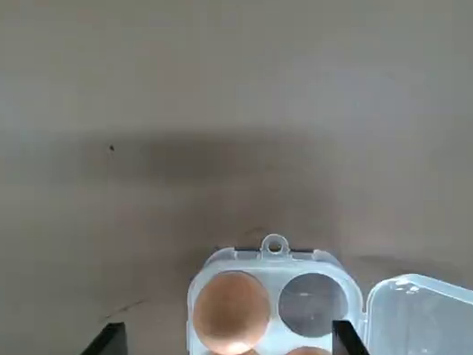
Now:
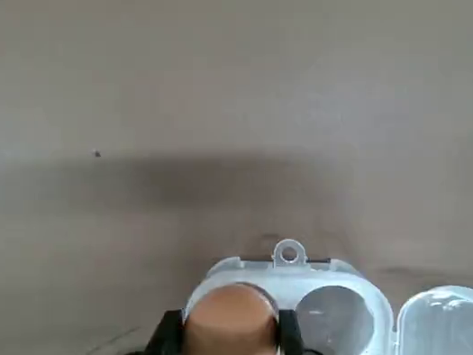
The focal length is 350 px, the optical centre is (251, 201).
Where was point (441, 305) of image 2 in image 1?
[403, 290]
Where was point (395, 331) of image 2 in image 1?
[364, 311]
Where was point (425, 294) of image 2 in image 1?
[389, 281]
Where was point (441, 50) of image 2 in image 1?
[415, 68]
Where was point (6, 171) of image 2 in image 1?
[31, 168]
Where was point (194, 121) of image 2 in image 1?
[196, 127]
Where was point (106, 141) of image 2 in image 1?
[119, 143]
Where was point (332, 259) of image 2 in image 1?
[315, 250]
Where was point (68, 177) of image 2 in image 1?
[85, 174]
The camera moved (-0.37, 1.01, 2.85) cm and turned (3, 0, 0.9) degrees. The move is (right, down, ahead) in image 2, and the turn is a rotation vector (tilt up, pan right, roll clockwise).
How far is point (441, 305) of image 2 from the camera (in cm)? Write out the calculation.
Match in image 1: (403, 290)
Lens distortion: small
Corrected for the turn = (403, 290) rotated by (-3, 0, -0.9) degrees = (407, 307)
Disparity in x = 407 - 441 = -34 px
Pixels from centre = 407 - 251 = 156 px
Depth = (focal length * move right - pixels from centre * move ahead) / disparity = (350 * (-0.37) - 156 * 2.85) / (-34) = (-129.5 - 444.6) / (-34) = -574.1 / (-34) = 16.9 cm
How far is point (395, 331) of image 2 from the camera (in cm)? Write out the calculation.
Match in image 1: (364, 311)
Lens distortion: small
Corrected for the turn = (364, 311) rotated by (-3, 0, -0.9) degrees = (368, 330)
Disparity in x = 368 - 395 = -27 px
Pixels from centre = 368 - 251 = 117 px
Depth = (focal length * move right - pixels from centre * move ahead) / disparity = (350 * (-0.37) - 117 * 2.85) / (-27) = (-129.5 - 333.45) / (-27) = -462.95 / (-27) = 17.1 cm
